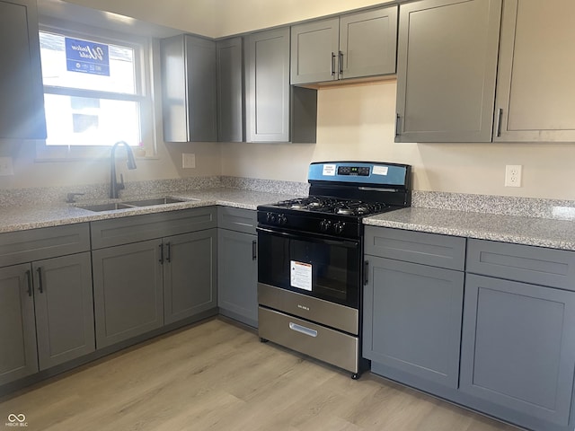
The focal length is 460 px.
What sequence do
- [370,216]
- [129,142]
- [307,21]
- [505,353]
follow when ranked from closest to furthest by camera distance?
[505,353] < [370,216] < [307,21] < [129,142]

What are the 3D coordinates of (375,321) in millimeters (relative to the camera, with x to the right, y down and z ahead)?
(477, 575, 2502)

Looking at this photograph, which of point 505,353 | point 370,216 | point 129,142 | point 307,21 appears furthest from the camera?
point 129,142

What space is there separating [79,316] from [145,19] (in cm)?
196

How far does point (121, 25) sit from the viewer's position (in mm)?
3156

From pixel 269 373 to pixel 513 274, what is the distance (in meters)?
1.42

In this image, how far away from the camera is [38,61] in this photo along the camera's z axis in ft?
8.43

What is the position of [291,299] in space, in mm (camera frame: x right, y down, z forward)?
(25, 515, 2816)

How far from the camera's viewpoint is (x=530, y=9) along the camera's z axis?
2.12 m

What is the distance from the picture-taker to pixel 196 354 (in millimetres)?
2859

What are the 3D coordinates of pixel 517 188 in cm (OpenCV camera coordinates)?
(126, -15, 252)

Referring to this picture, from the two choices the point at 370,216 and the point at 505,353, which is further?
the point at 370,216

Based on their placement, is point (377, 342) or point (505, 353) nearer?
point (505, 353)

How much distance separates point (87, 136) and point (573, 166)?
301 centimetres

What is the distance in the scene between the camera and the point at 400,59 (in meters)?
2.55

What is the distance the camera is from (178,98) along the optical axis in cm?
347

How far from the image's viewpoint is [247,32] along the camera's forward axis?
10.9ft

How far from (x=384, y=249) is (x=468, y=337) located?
1.90 feet

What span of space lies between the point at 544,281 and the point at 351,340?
1047 mm

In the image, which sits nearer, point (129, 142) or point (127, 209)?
point (127, 209)

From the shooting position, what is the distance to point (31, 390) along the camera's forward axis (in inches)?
95.9

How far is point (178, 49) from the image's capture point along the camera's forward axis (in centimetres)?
342

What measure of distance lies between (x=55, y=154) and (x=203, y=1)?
159cm
